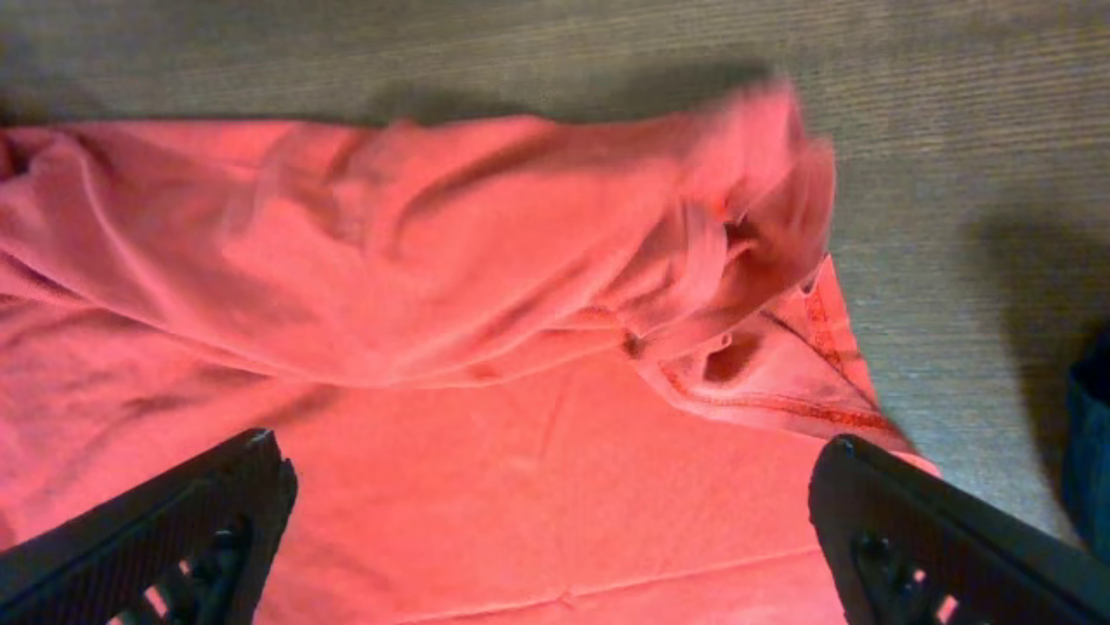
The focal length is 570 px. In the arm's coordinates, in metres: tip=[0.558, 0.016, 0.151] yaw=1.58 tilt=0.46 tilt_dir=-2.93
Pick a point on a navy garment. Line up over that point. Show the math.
Navy garment: pixel (1088, 381)
Spot straight below the gripper: (584, 396)
Error right in the picture ~ 0.188 m
Error up in the picture ~ 0.012 m
Picture right, in the arm's axes = (cos(yaw), sin(yaw)) = (cos(1.58), sin(1.58)) = (-0.009, 1.000)
Picture up, in the arm's axes = (-sin(yaw), cos(yaw)) = (-1.000, -0.009)
Move = error right * picture right + error up * picture up = 0.188 * (-0.009, 1.000) + 0.012 * (-1.000, -0.009) = (-0.014, 0.188) m
Target = tip + move = (0.558, 0.016) + (-0.014, 0.188) = (0.544, 0.204) m
Distance to move = sqrt((-0.014)**2 + 0.188**2) = 0.189 m
Lined up before moving (within 0.02 m)? 0.189 >= 0.02, so no
